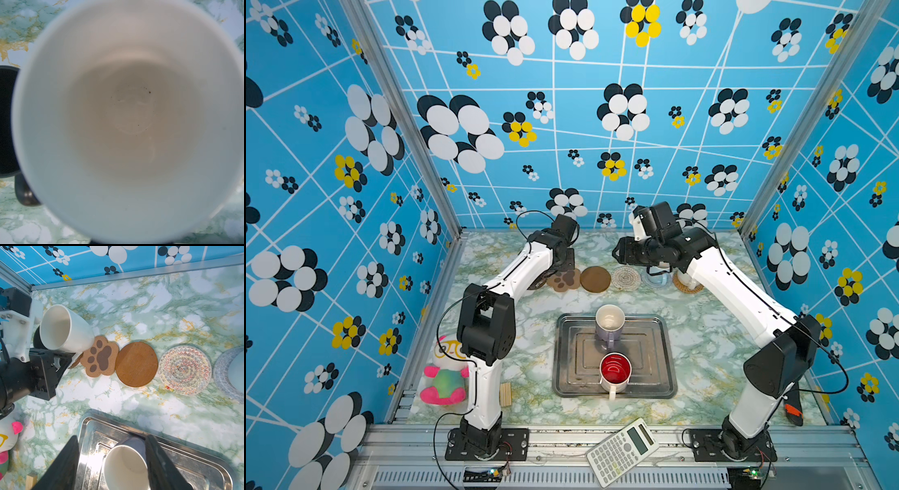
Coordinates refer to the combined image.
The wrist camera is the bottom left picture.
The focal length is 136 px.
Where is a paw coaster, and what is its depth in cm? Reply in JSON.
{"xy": [99, 357], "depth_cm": 39.9}
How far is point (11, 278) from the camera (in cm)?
56.9
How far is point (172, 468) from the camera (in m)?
0.066
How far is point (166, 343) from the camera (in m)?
0.338
